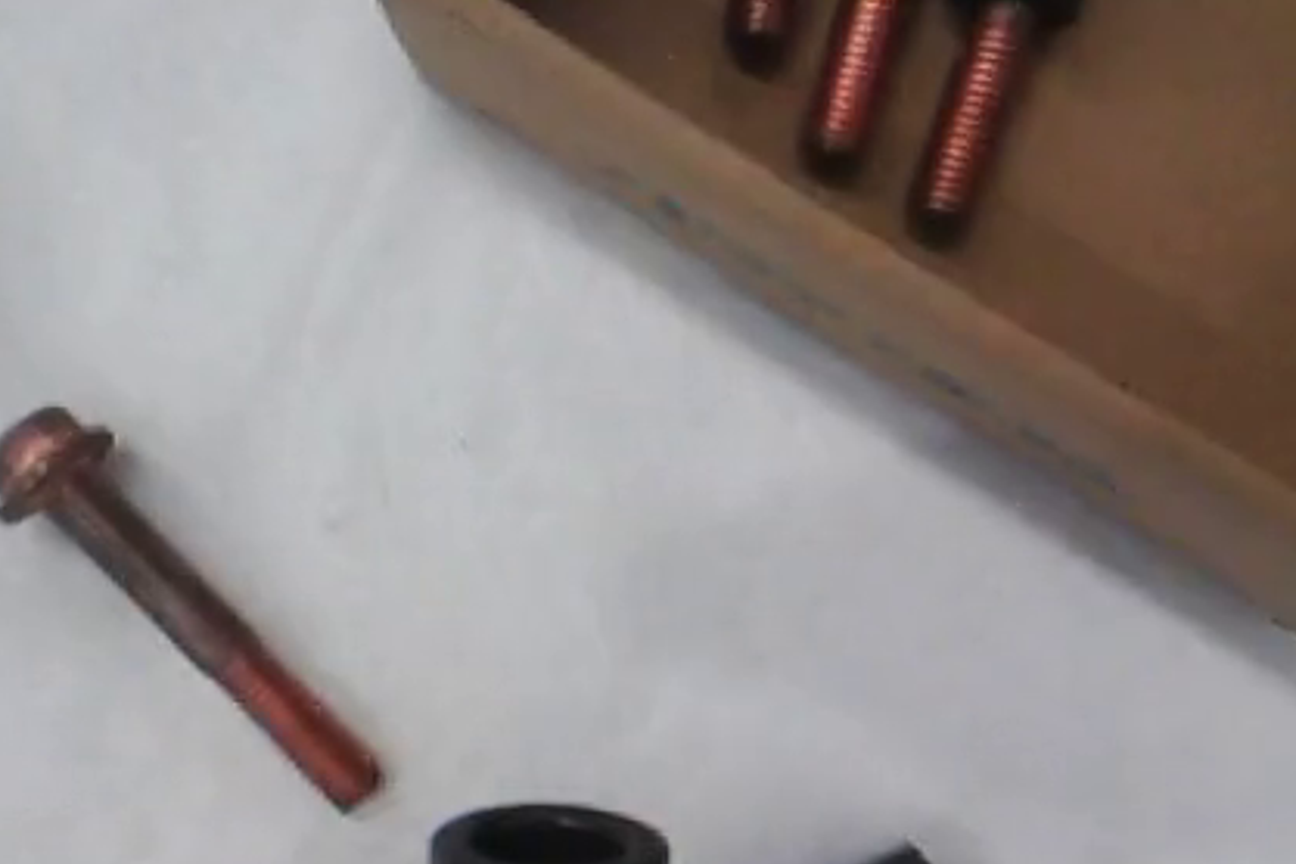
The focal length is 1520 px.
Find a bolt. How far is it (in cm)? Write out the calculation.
Location: (45, 467)
Edges: (6, 433), (332, 712)
Size in pixels = sqrt((332 - 6)**2 + (712 - 433)**2) = 429 px
Actual size ~ 5.8 cm
Depth = focal length * actual size / size in pixels = 1520 * 5.8 / 429 = 20.6 cm
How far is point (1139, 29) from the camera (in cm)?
20.1
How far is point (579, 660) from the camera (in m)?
0.21
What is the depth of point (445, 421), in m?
0.21
